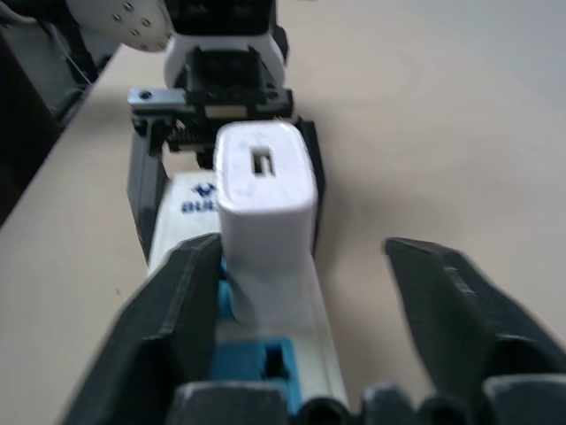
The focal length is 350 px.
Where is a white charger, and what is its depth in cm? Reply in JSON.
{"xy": [266, 183], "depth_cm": 9.7}
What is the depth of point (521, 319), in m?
0.065
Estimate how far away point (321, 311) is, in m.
0.114
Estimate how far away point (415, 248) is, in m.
0.088
